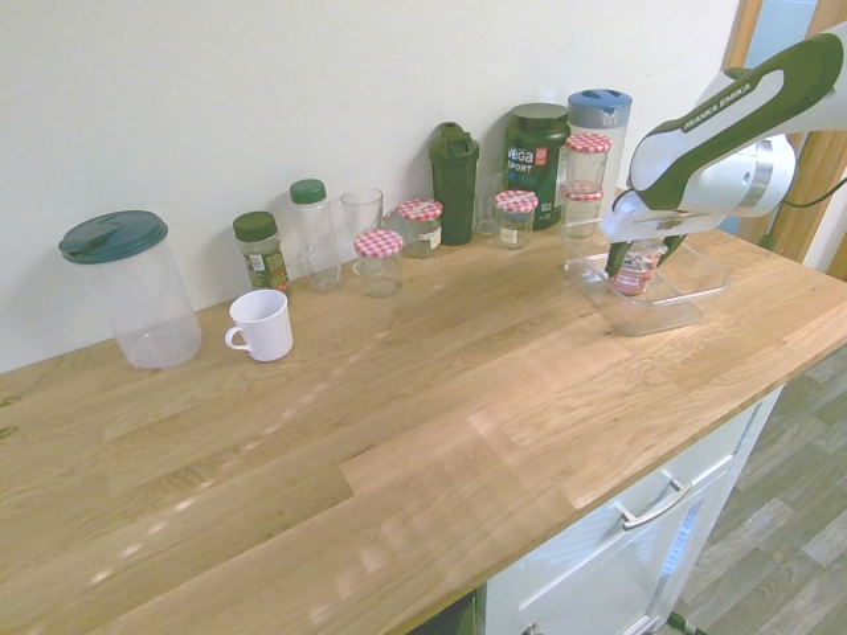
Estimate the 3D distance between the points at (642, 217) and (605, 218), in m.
0.051
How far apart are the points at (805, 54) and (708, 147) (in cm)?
10.6
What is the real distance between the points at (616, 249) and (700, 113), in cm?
32.1
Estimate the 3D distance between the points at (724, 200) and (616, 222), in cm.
17.0
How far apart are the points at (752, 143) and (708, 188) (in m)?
0.092
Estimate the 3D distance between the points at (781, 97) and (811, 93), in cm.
2.3
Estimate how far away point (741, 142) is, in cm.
48.8
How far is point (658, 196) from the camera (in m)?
0.591
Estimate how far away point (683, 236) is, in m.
0.823
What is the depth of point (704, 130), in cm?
51.9
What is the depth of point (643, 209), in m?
0.735
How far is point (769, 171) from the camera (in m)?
0.572
